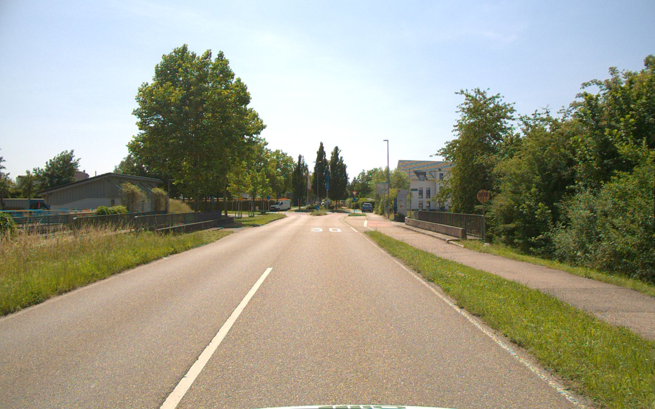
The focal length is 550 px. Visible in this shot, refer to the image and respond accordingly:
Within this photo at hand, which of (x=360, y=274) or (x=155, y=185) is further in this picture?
(x=155, y=185)

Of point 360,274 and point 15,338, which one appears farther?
point 360,274

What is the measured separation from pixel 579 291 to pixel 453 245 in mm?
10345

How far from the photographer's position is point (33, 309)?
7872 mm

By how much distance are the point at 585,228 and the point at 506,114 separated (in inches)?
840

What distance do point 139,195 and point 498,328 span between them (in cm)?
4472

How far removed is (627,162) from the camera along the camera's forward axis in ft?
57.9

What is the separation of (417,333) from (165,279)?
6.01 meters

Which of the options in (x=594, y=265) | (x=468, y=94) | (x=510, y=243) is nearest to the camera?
(x=594, y=265)

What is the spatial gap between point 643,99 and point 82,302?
17.9 metres

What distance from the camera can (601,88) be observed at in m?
20.2

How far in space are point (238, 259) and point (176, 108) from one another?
2630cm

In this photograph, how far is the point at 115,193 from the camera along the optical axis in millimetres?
47356

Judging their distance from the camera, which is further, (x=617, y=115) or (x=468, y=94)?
(x=468, y=94)

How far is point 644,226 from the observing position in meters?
13.4

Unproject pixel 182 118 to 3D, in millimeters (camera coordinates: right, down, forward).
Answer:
(-10324, -5399, 37718)

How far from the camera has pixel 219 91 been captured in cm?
4276

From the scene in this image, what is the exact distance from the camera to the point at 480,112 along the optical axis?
114 ft

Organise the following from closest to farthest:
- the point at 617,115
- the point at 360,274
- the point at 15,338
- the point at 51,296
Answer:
the point at 15,338
the point at 51,296
the point at 360,274
the point at 617,115

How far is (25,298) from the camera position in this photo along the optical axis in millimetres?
8265

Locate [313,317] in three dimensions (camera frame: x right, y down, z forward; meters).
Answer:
(-0.25, 1.45, 7.23)

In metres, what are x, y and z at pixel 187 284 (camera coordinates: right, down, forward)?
(-2.63, 1.43, 9.92)

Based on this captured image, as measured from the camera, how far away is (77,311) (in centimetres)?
771
